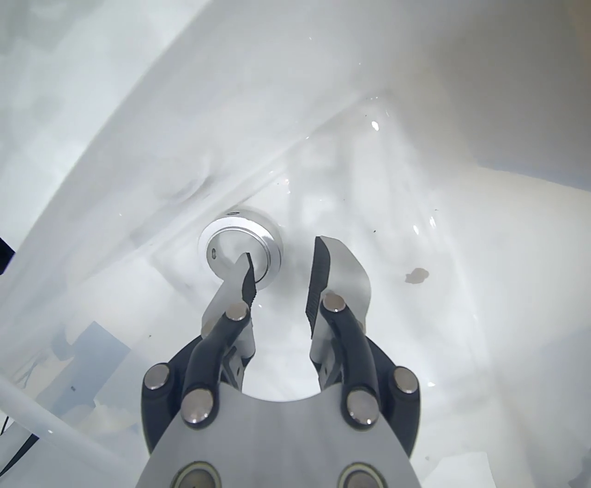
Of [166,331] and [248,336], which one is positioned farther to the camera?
[166,331]

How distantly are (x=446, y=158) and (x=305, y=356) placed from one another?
0.597ft

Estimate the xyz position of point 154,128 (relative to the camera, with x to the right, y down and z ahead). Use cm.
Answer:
(-7.5, -6.1, 12.0)

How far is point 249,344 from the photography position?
8.6cm

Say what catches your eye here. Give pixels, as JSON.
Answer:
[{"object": "clear plastic bin", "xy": [137, 137]}]

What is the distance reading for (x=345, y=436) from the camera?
5.3cm

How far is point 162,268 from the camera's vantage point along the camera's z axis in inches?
6.45

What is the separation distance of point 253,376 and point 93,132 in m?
0.23

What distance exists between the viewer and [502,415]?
0.20m

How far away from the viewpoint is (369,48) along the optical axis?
9.9cm

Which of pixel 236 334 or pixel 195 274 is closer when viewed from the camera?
pixel 236 334

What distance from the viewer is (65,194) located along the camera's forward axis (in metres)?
0.14

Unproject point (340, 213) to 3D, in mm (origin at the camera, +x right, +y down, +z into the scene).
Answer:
(31, -15, 135)

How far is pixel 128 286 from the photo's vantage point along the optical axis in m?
0.17

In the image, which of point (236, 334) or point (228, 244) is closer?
point (236, 334)

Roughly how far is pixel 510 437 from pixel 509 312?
0.21 meters

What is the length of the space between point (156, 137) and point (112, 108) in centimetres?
2.7

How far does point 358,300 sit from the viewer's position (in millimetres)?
91
